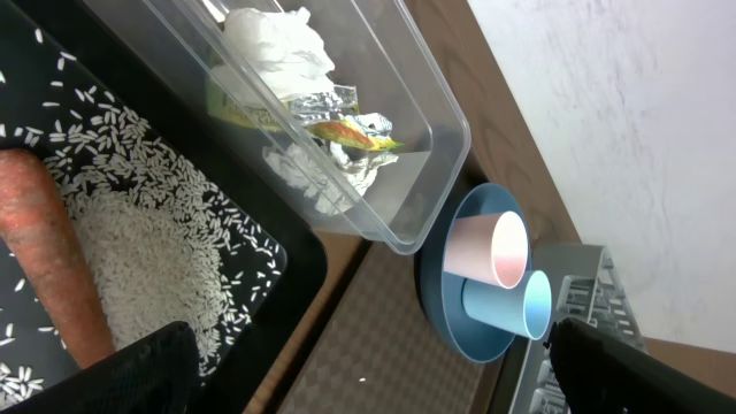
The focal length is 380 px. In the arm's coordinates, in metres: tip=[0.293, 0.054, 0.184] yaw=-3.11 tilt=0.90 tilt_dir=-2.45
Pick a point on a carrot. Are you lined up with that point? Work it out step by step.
Carrot: pixel (37, 230)
Going straight down, the gripper lands at: (152, 271)
Error right in the image ≈ -0.055 m
Error up in the image ≈ 0.026 m
Image right, in the arm's axes = (cos(yaw), sin(yaw)) = (cos(-3.11), sin(-3.11)) = (-1.000, -0.032)
Image up, in the arm's axes = (-sin(yaw), cos(yaw)) = (0.032, -1.000)
Move = error right * image right + error up * image up = -0.055 * (-1.000, -0.032) + 0.026 * (0.032, -1.000) = (0.056, -0.024) m
Target = tip + move = (0.293, 0.054) + (0.056, -0.024) = (0.349, 0.030) m
Distance to move = sqrt(0.056^2 + (-0.024)^2) = 0.061 m
Lined up (within 0.02 m)? 0.061 >= 0.02, so no
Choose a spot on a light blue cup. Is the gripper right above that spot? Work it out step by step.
Light blue cup: pixel (514, 309)
Going straight down, the gripper lands at: (152, 271)
Error right in the image ≈ 0.324 m
Error up in the image ≈ -0.060 m
Image right, in the arm's axes = (cos(yaw), sin(yaw)) = (cos(-3.11), sin(-3.11)) = (-1.000, -0.032)
Image up, in the arm's axes = (-sin(yaw), cos(yaw)) = (0.032, -1.000)
Move = error right * image right + error up * image up = 0.324 * (-1.000, -0.032) + (-0.060) * (0.032, -1.000) = (-0.326, 0.050) m
Target = tip + move = (0.293, 0.054) + (-0.326, 0.050) = (-0.033, 0.104) m
Distance to move = sqrt((-0.326)^2 + 0.050^2) = 0.330 m
Lined up (within 0.02 m)? 0.330 >= 0.02, so no
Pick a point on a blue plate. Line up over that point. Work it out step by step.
Blue plate: pixel (481, 340)
Going straight down, the gripper lands at: (152, 271)
Error right in the image ≈ 0.345 m
Error up in the image ≈ -0.108 m
Image right, in the arm's axes = (cos(yaw), sin(yaw)) = (cos(-3.11), sin(-3.11)) = (-1.000, -0.032)
Image up, in the arm's axes = (-sin(yaw), cos(yaw)) = (0.032, -1.000)
Move = error right * image right + error up * image up = 0.345 * (-1.000, -0.032) + (-0.108) * (0.032, -1.000) = (-0.348, 0.097) m
Target = tip + move = (0.293, 0.054) + (-0.348, 0.097) = (-0.055, 0.151) m
Distance to move = sqrt((-0.348)^2 + 0.097^2) = 0.361 m
Lined up already (within 0.02 m)? 0.361 >= 0.02, so no
